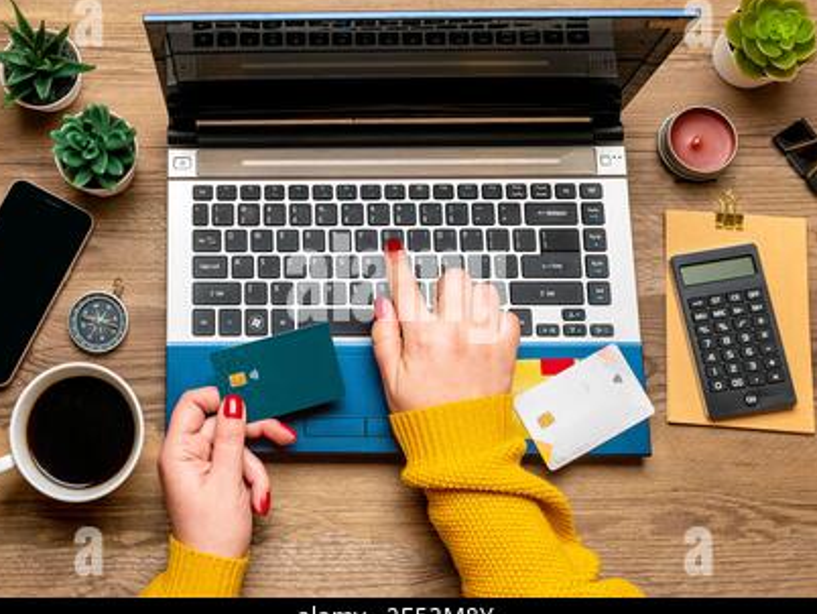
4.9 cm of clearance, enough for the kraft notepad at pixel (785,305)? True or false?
False
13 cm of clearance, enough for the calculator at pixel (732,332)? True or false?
True
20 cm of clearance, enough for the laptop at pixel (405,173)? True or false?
False
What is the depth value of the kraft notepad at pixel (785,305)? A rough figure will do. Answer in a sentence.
The depth of the kraft notepad at pixel (785,305) is 101 cm.
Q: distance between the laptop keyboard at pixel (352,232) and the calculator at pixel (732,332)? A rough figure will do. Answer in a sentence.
Between the laptop keyboard at pixel (352,232) and the calculator at pixel (732,332), the distance is 28 cm.
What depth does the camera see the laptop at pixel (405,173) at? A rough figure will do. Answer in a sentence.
The z-distance from the camera to the laptop at pixel (405,173) is 101 cm.
